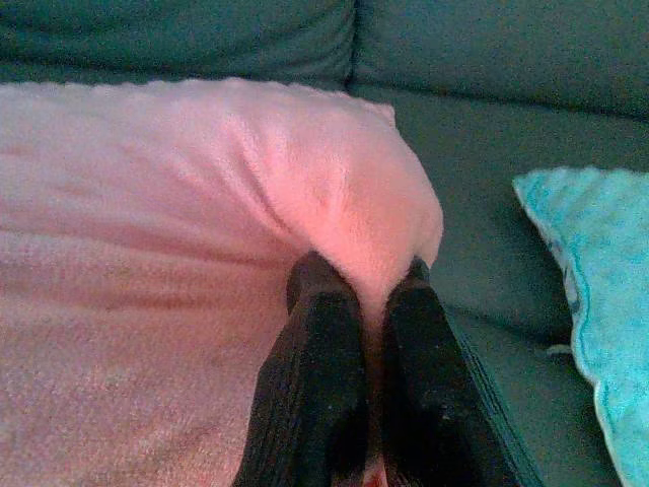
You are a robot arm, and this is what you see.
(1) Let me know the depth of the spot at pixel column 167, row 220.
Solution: Approx. 11.3 centimetres
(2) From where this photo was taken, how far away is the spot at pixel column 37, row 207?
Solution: Approx. 10.8 centimetres
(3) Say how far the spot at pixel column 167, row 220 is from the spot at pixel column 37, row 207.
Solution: Approx. 3.3 centimetres
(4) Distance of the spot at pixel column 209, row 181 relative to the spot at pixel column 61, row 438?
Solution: Approx. 6.9 centimetres
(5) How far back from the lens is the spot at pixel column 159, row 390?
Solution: Approx. 8.4 centimetres
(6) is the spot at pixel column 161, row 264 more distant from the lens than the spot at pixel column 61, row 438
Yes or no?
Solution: Yes
